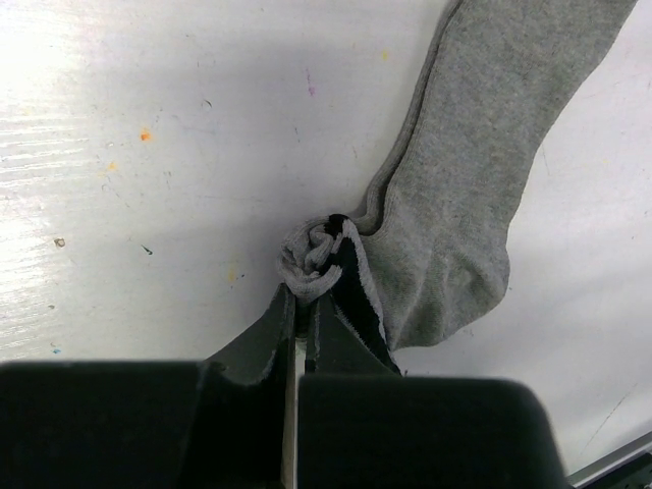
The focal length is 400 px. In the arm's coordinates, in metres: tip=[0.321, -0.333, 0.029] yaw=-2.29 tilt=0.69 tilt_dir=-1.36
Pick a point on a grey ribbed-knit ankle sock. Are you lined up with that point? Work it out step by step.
Grey ribbed-knit ankle sock: at (507, 61)
Going straight down, the gripper lands at: (291, 276)
Gap right in the image ~ 0.093 m
Gap up in the image ~ 0.085 m
Image right, in the arm's axes = (cos(yaw), sin(yaw)) = (cos(-2.29), sin(-2.29)) = (-0.659, -0.752)
Image up, in the arm's axes = (-sin(yaw), cos(yaw)) = (0.752, -0.659)
Move = gap right * image right + gap up * image up = 0.093 * (-0.659, -0.752) + 0.085 * (0.752, -0.659) = (0.003, -0.126) m
Target = tip + move = (0.321, -0.333) + (0.003, -0.126) = (0.324, -0.459) m
Length of the move = sqrt(0.003**2 + (-0.126)**2) = 0.126 m
Lined up (within 0.02 m)? 0.126 >= 0.02, so no
